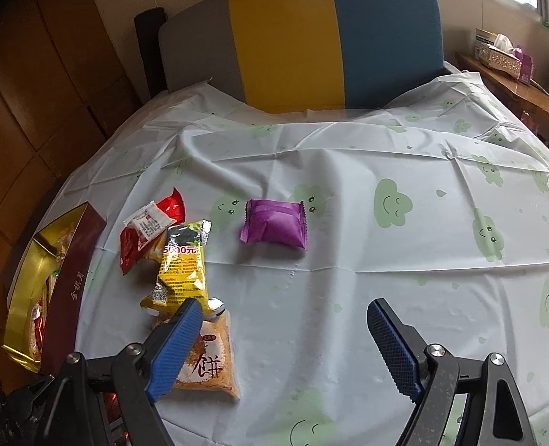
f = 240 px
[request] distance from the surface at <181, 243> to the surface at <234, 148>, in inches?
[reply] 7.6 inches.
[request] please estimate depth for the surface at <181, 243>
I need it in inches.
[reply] 8.7 inches.
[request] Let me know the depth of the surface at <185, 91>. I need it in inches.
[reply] 28.8 inches.
